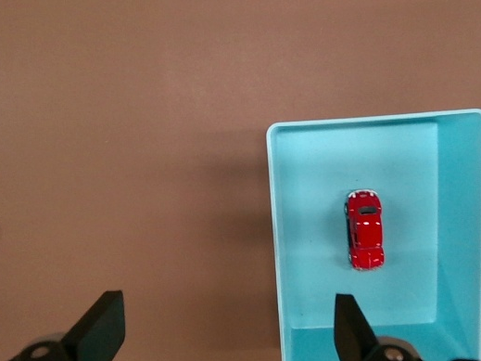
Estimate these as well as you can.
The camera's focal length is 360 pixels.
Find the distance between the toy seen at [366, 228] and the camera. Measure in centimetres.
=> approx. 46.8 centimetres
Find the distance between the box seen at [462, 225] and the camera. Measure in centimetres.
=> approx. 44.0 centimetres
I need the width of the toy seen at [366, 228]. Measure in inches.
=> approx. 1.7 inches
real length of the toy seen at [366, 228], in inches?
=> approx. 4.2 inches
